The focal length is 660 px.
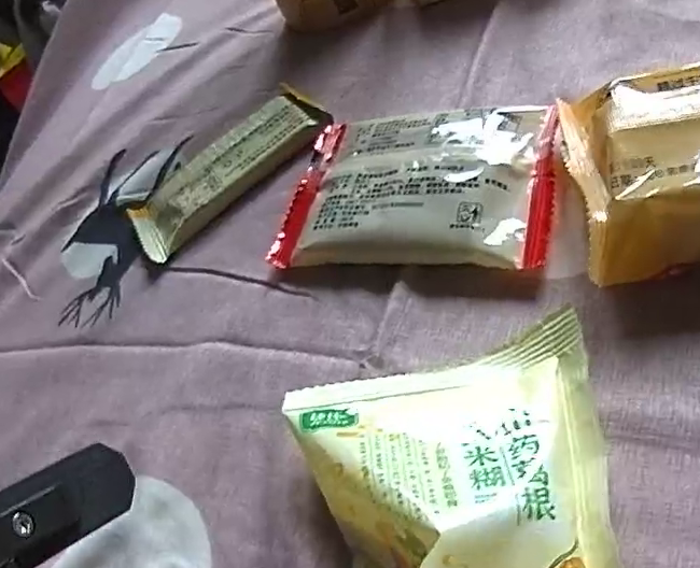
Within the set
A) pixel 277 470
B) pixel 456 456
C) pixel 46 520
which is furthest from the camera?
pixel 277 470

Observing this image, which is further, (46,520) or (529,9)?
(529,9)

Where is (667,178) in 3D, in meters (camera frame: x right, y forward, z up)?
(0.082, 0.162, 0.031)

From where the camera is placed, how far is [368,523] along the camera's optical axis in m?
0.150

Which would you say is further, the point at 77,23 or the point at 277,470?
the point at 77,23

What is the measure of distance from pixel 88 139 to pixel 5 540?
0.968 ft

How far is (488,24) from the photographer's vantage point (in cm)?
28.2

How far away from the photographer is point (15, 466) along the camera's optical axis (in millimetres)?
241

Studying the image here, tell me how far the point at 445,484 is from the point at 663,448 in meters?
0.057

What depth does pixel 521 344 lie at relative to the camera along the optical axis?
17.8 cm

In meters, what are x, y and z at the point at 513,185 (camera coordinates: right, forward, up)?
(0.050, 0.206, 0.032)

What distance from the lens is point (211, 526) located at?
0.188m

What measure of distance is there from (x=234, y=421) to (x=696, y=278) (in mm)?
147

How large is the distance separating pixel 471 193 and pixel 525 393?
73 millimetres

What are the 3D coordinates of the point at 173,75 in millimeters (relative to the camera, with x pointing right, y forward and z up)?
(-104, 365, 123)

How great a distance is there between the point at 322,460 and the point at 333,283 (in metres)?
0.078

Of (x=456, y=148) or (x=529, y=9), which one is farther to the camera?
(x=529, y=9)

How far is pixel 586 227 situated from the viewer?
0.643ft

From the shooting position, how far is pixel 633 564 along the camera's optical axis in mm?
133

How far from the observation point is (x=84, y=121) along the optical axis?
384mm

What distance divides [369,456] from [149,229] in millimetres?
170

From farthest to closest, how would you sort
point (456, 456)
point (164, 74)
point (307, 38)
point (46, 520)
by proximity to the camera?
point (164, 74) > point (307, 38) > point (456, 456) > point (46, 520)

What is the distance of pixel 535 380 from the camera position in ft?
0.542
